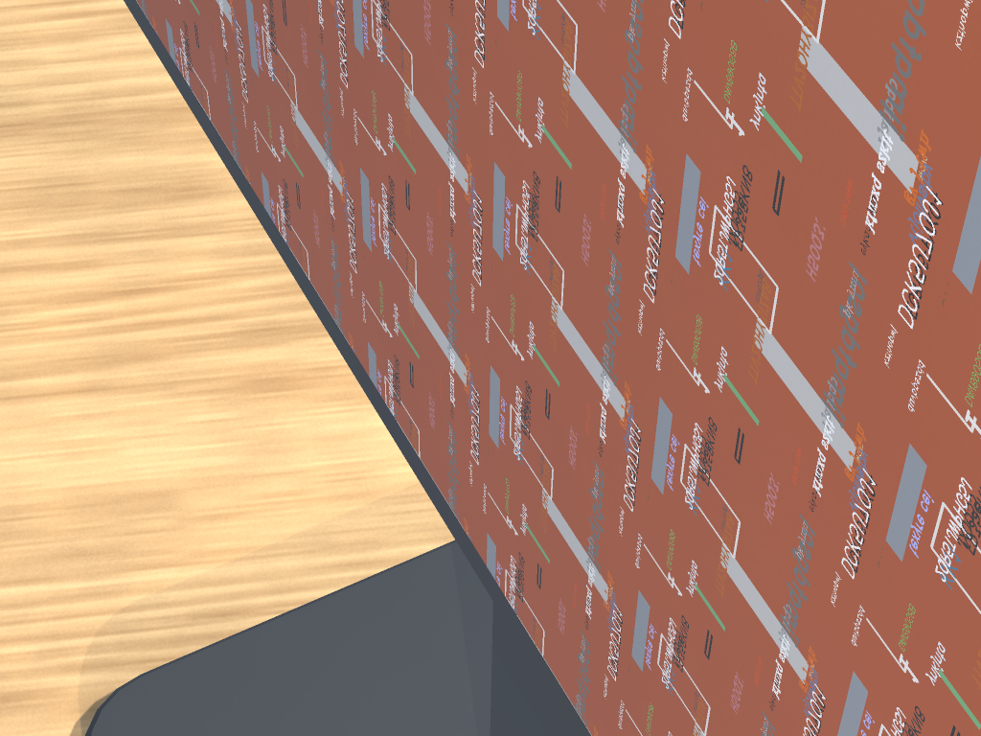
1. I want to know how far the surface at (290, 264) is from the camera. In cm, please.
Depth: 59.0 cm.
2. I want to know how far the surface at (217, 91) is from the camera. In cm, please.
Depth: 59.0 cm.
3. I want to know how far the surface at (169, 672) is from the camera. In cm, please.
Depth: 68.1 cm.
